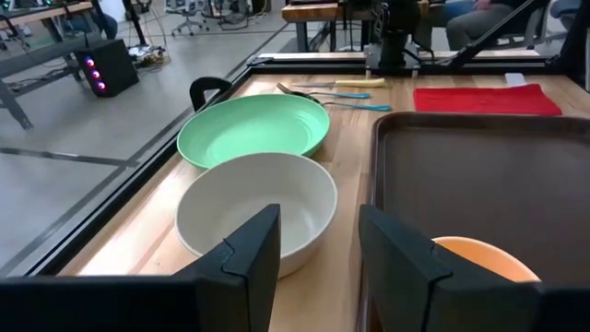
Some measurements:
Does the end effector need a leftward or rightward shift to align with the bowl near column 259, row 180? left
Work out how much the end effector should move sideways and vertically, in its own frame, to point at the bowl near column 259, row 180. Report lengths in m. left 0.060 meters / down 0.093 meters
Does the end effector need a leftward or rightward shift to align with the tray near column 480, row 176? right
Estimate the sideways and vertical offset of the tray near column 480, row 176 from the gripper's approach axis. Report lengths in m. right 0.242 meters / down 0.094 meters
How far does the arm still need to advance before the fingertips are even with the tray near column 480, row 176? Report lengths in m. ~0.284 meters
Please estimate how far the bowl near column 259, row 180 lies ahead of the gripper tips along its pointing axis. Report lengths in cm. ~26.6 centimeters
